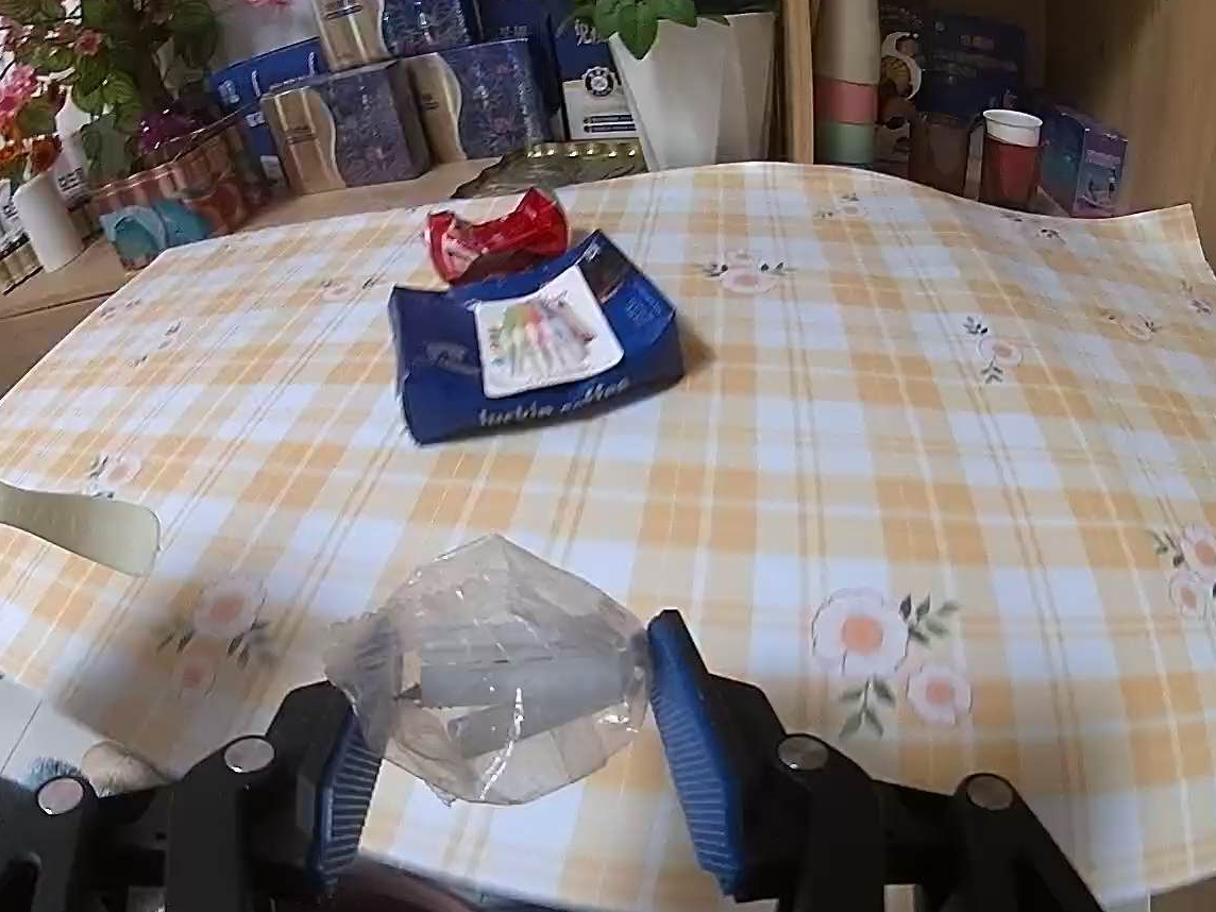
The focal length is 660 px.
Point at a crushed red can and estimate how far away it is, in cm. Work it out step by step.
Position in the image: (468, 251)
Edges: (429, 253), (565, 219)
Span in the image = √((565 − 429)² + (253 − 219)²) = 140 px
Real span ≈ 9.6 cm
Distance = focal length × real span ÷ span in the image = 660 × 9.6 ÷ 140 = 45.3 cm
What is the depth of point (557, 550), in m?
0.27
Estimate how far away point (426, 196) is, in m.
0.75
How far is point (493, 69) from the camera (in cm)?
72.2
